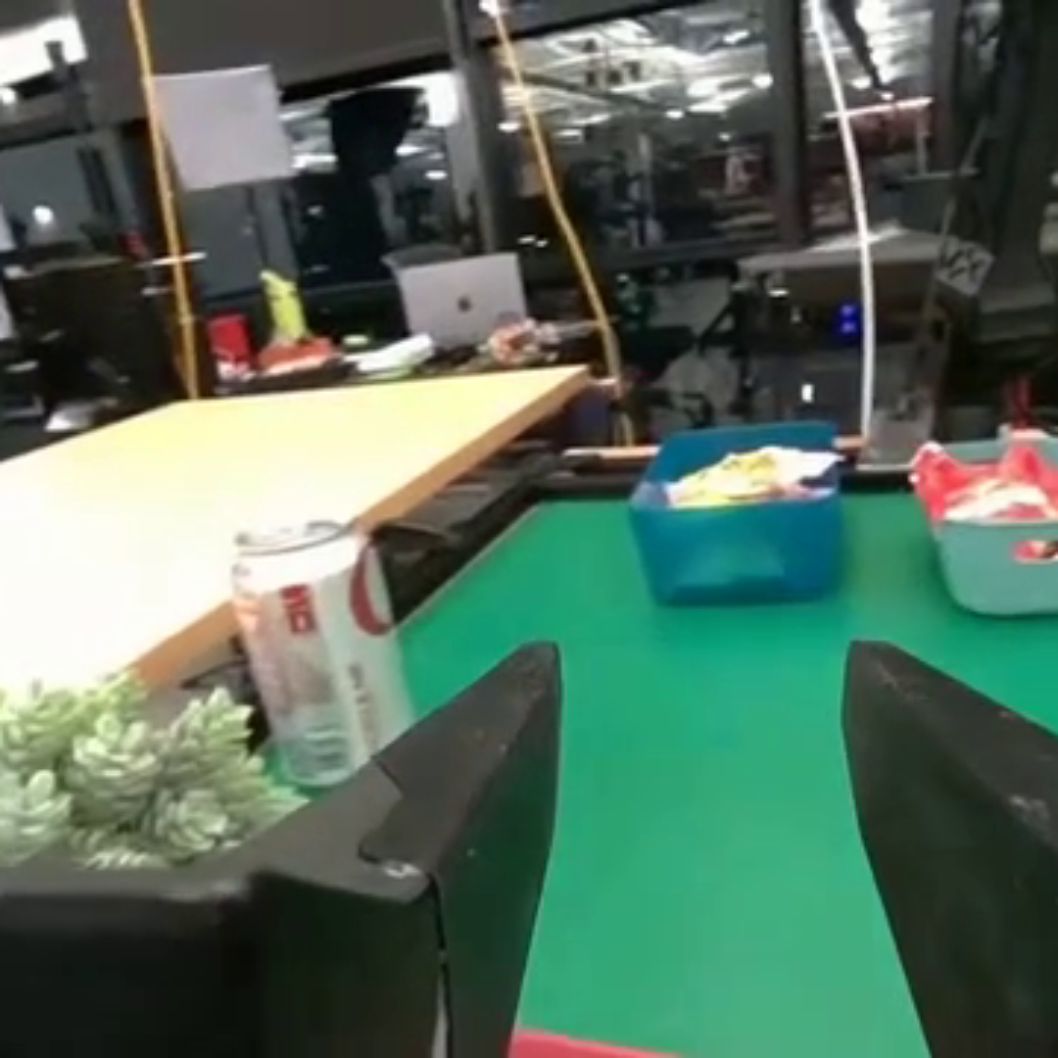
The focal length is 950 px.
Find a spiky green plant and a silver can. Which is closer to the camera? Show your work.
Spiky green plant: at (48, 777), depth ≈ 23.1 cm
Silver can: at (318, 653), depth ≈ 41.7 cm
Compare the depths: 23.1 < 41.7
Closer: spiky green plant
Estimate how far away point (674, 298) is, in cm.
325.4
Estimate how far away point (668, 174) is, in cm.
303.9
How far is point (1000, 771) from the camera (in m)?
0.075
